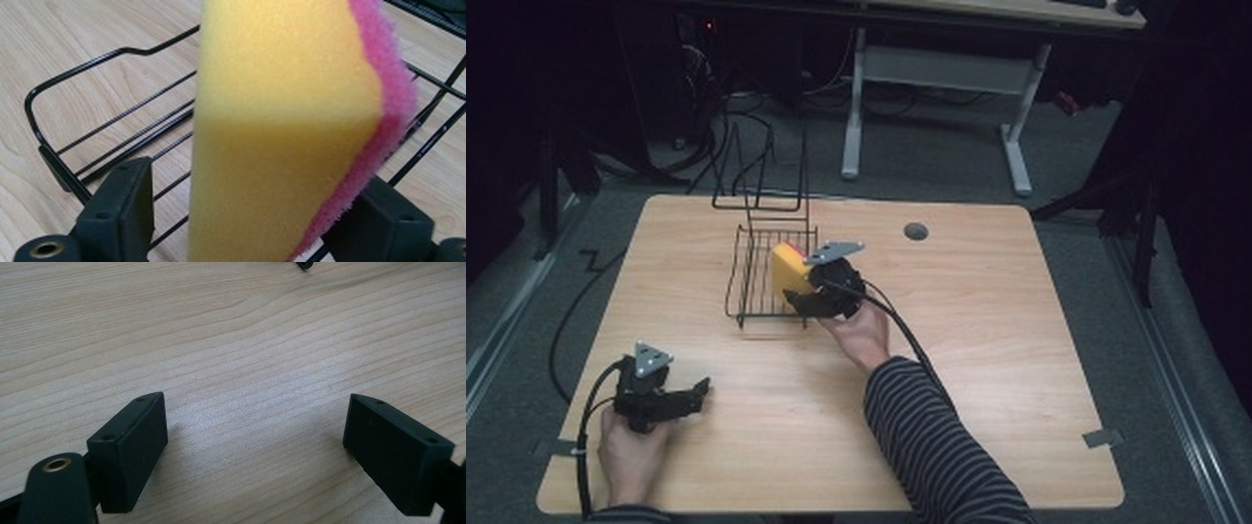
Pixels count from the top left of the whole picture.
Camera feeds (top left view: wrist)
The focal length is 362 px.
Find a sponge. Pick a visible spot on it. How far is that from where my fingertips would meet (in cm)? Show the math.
Where the fingertips would meet: pixel (237, 194), depth ≈ 11.2 cm
Sponge: pixel (289, 131), depth ≈ 4.8 cm
Forward = object depth - fingertip depth = 4.8 - 11.2 = -6.4 cm
Right of the fingertips ≈ 0.2 cm
Down from the fingertips ≈ -1.2 cm
Total distance = √(forward² + right² + down²) = √((-6.4)² + 0.2² + (-1.2)²) = 6.5 cm
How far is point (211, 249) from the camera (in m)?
0.081
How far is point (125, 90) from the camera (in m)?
0.254
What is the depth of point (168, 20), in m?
0.302
